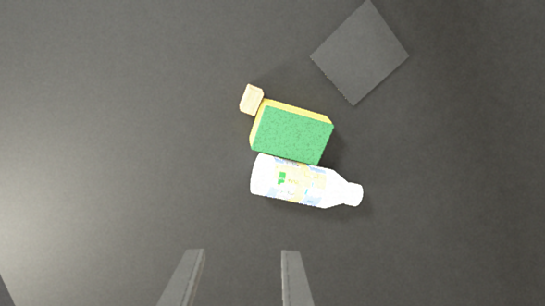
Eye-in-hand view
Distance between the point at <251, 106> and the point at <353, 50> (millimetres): 139
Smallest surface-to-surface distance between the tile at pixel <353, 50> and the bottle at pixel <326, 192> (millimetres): 88
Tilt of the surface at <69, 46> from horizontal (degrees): 0
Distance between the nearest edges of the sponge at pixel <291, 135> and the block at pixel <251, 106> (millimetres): 5
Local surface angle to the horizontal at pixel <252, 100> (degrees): 0
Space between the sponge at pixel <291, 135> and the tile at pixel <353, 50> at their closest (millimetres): 33
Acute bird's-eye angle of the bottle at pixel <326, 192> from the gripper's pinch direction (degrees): 17
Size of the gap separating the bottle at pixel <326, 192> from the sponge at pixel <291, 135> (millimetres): 6
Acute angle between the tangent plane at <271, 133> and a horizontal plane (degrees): 0
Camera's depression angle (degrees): 64
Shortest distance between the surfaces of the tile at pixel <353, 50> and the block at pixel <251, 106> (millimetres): 69
